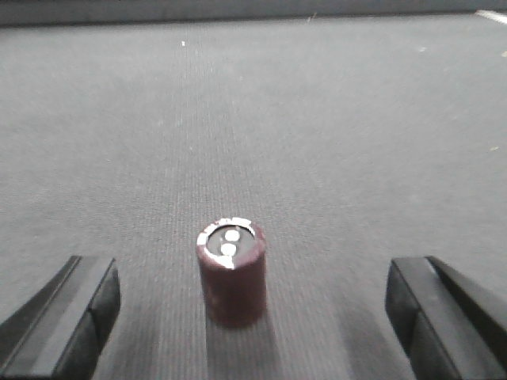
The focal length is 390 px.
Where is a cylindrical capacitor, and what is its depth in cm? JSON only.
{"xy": [231, 245], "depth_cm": 13.1}
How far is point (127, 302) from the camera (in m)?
0.162
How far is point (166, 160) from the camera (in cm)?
26.0
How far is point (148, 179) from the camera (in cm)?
24.3
